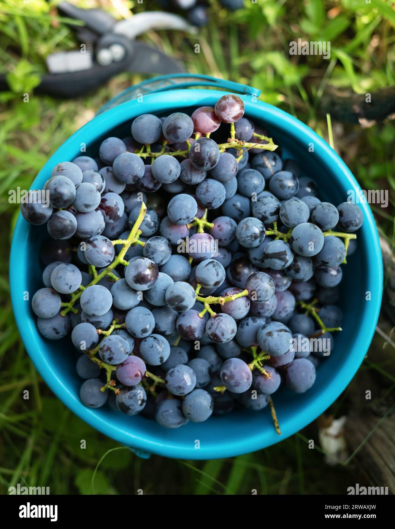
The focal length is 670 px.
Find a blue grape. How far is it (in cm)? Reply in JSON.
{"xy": [236, 375], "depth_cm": 38.8}
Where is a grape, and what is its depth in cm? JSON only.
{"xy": [274, 338], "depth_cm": 38.5}
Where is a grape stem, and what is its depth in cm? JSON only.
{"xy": [113, 264], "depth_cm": 38.6}
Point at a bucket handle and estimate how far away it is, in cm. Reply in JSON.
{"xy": [176, 85], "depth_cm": 43.8}
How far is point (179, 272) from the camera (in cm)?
39.4
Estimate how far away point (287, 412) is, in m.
0.422
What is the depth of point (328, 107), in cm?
52.4
